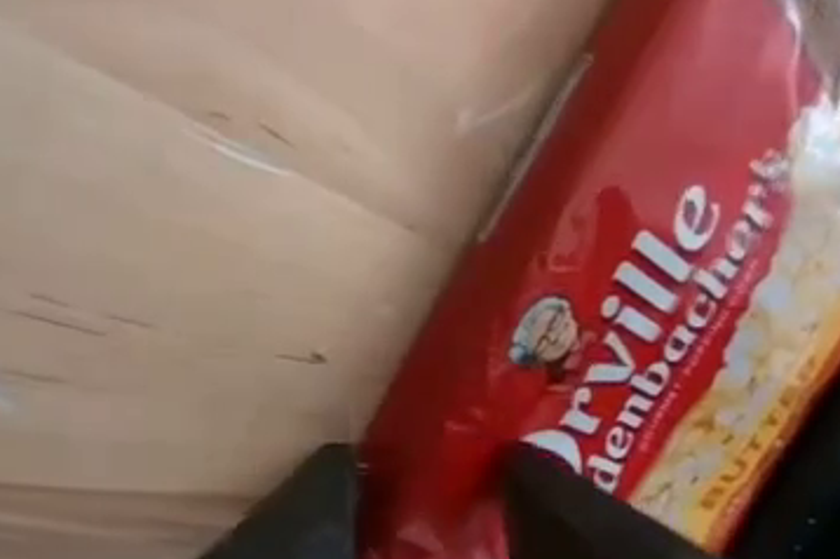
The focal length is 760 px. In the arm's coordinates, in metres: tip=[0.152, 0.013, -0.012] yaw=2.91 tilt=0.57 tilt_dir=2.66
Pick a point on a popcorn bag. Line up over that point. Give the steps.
Popcorn bag: at (820, 43)
Where the gripper would land: (435, 469)
Offset right in the image ≈ 0.054 m
Offset up in the image ≈ 0.056 m
Image right, in the arm's axes = (cos(yaw), sin(yaw)) = (cos(2.91), sin(2.91)) = (-0.973, 0.230)
Image up, in the arm's axes = (-sin(yaw), cos(yaw)) = (-0.230, -0.973)
Move = offset right × image right + offset up × image up = 0.054 × (-0.973, 0.230) + 0.056 × (-0.230, -0.973) = (-0.065, -0.042) m
Goal = tip + move = (0.152, 0.013) + (-0.065, -0.042) = (0.087, -0.029) m
Length of the move = √((-0.065)² + (-0.042)²) = 0.077 m
Already lined up (within 0.02 m)? 0.077 ≥ 0.02, so no
